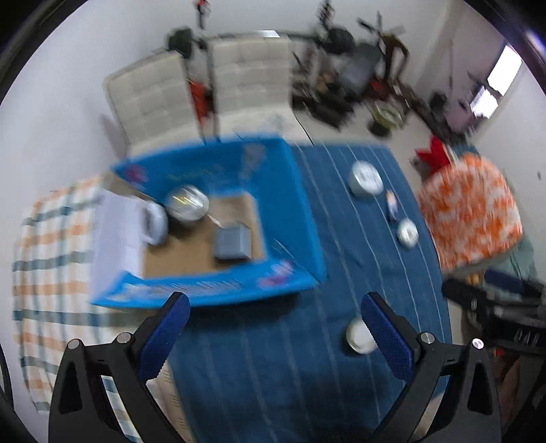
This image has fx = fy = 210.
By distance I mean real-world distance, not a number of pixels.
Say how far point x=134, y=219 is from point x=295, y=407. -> 468 mm.
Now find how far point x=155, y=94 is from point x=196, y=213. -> 827 mm.
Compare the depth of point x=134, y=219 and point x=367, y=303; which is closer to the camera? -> Point x=367, y=303.
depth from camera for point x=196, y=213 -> 340 mm.
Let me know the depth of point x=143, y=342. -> 62 mm.
